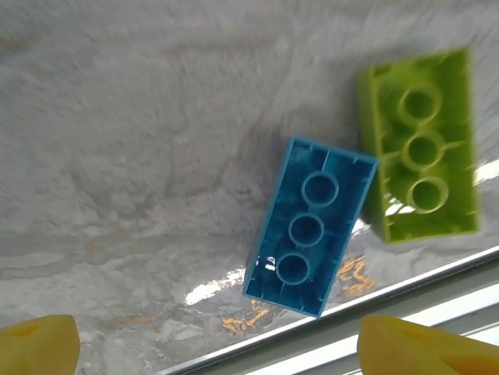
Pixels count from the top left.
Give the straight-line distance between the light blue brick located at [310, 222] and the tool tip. 6.3 cm
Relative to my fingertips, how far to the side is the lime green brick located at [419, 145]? right 7.3 cm
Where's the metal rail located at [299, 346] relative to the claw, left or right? right
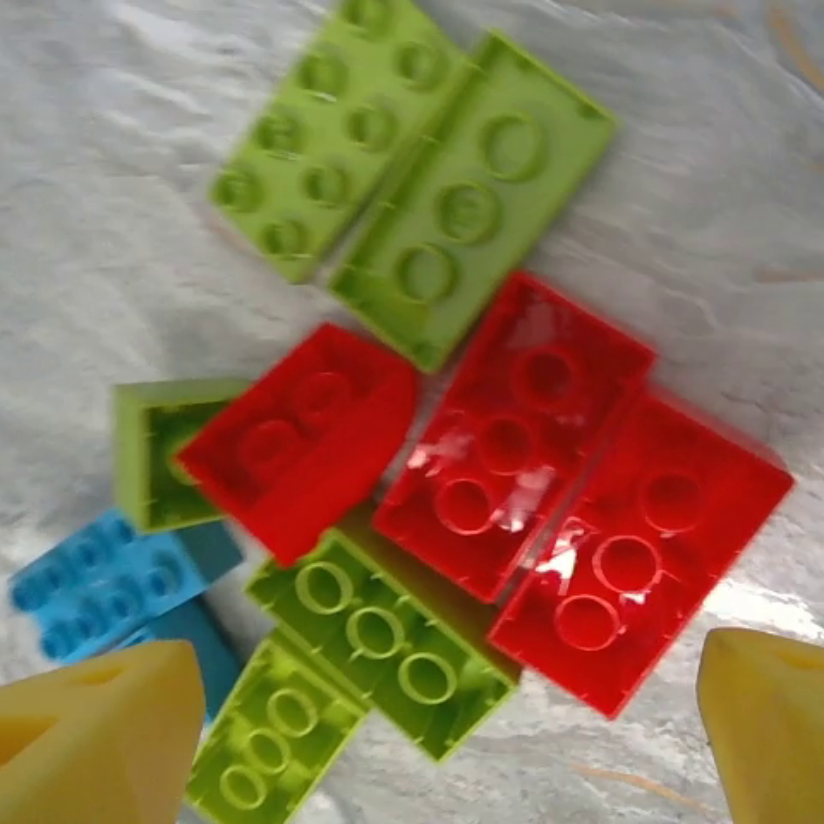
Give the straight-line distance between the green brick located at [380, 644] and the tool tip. 7.0 cm
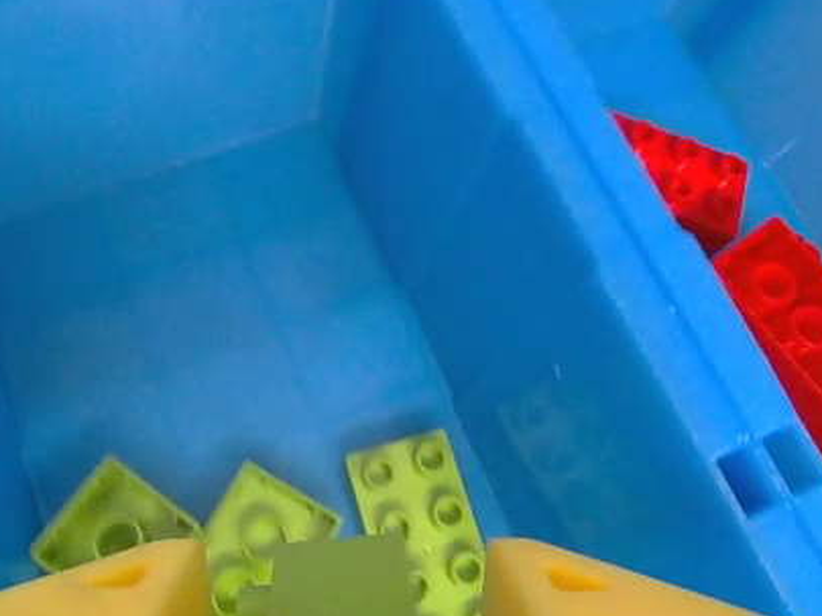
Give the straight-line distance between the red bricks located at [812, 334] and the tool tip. 20.1 cm
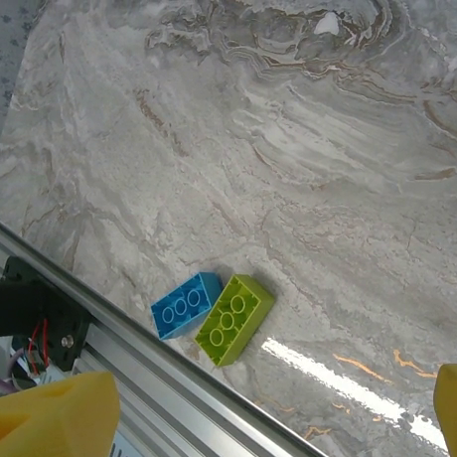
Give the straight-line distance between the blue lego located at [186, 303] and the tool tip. 23.0 cm
